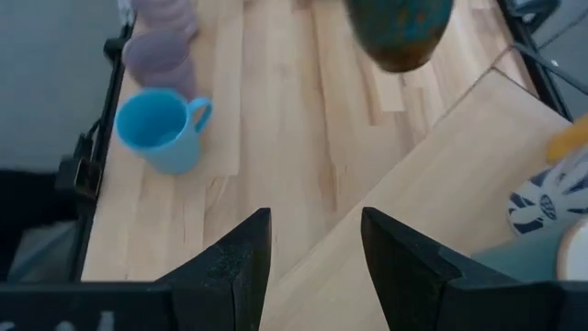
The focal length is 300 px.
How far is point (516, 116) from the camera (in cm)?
32.8
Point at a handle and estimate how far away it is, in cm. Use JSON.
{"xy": [200, 102], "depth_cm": 38.5}
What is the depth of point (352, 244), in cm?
26.2
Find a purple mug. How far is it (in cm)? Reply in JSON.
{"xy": [156, 51], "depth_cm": 42.2}
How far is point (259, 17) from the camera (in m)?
0.566
